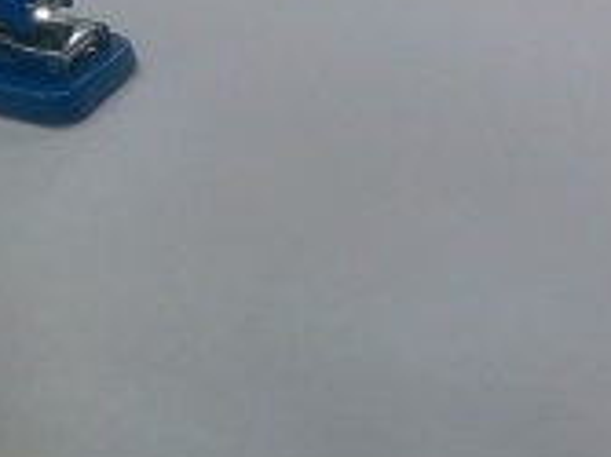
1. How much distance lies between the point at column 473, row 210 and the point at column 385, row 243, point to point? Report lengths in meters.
0.029 m
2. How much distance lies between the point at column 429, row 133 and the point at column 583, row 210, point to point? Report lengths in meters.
0.052 m
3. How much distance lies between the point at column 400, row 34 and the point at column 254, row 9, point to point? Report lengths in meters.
0.060 m
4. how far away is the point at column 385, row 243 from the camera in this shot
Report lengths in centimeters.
21.1 cm
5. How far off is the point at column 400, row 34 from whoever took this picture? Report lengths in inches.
11.9 in
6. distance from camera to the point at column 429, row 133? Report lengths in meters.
0.251 m
